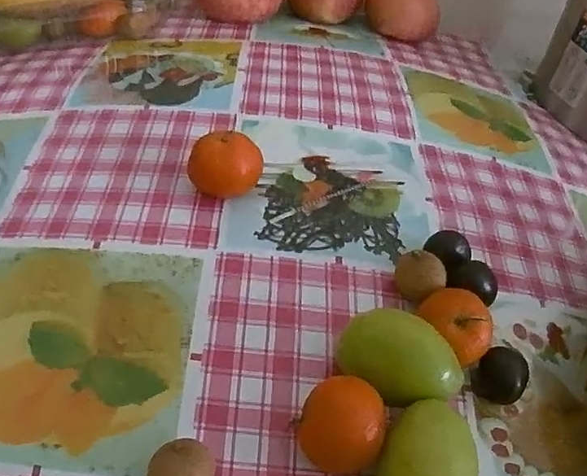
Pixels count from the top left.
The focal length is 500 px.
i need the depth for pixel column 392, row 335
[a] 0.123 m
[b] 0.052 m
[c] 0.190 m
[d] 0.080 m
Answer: c
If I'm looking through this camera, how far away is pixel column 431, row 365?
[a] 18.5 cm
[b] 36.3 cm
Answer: a
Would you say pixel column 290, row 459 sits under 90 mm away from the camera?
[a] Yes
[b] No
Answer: b
